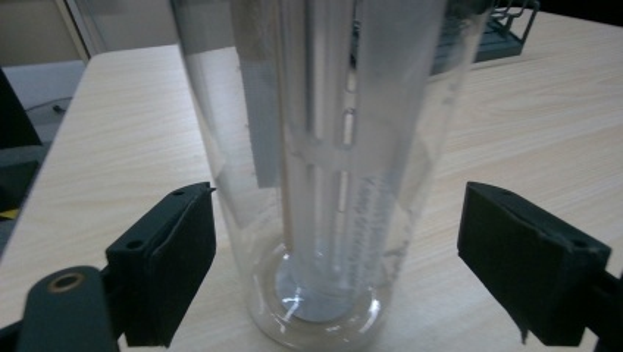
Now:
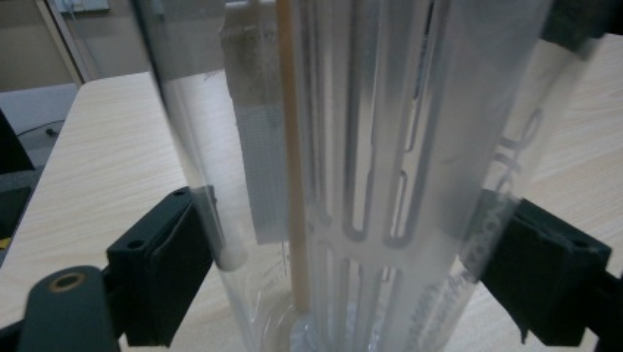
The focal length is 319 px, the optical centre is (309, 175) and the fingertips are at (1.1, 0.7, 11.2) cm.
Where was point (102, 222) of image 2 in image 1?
[112, 176]
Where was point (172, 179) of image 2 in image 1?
[177, 142]
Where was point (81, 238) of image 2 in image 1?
[93, 188]
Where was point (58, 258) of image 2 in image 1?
[73, 204]
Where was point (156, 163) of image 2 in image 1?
[162, 128]
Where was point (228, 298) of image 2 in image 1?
[229, 241]
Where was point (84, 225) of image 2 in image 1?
[96, 177]
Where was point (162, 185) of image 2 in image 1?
[168, 147]
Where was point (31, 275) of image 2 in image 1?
[51, 216]
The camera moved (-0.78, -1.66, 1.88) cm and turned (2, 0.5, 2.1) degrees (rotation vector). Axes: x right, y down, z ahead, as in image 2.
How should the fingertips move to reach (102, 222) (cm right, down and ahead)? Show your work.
In image 1: (112, 176)
Lens distortion: small
Without the rotation = (112, 176) rotated by (-2, -0.5, -2.1) degrees = (108, 194)
Shift in y = 194 - 222 = -28 px
Pixels from centre = 194 - 175 = 19 px
Depth = (focal length × move down - pixels from centre × move ahead) / shift = (319 × (-1.66) - 19 × 1.88) / (-28) = (-529.54 - 35.72) / (-28) = -565.26 / (-28) = 20.2 cm
Right of the camera ≈ -13.3 cm
Down from the camera ≈ 3.0 cm
Offset = (right, down, depth) - fingertips = (-13.3, 3.0, 20.2) - (1.1, 0.7, 11.2) = (-14.4, 2.3, 9.0) cm
Would the fingertips close on that exact spot? no
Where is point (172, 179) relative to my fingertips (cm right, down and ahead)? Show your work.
In image 1: (177, 142)
Lens distortion: small
Without the rotation = (177, 142) rotated by (-2, -0.5, -2.1) degrees = (173, 158)
Shift in y = 158 - 179 = -21 px
Pixels from centre = 158 - 175 = -17 px
Depth = (focal length × move down - pixels from centre × move ahead) / shift = (319 × (-1.66) - (-17) × 1.88) / (-21) = (-529.54 - (-31.96)) / (-21) = -497.58 / (-21) = 23.7 cm
Right of the camera = (x - centre x) × depth / focal length = (172 - 309) × 23.7 / 319 = -10.2 cm
Down from the camera = (y - centre y) × depth / focal length = (179 - 175) × 23.7 / 319 = 0.3 cm
Offset = (right, down, depth) - fingertips = (-10.2, 0.3, 23.7) - (1.1, 0.7, 11.2) = (-11.3, -0.4, 12.5) cm
Would the fingertips close on that exact spot? no
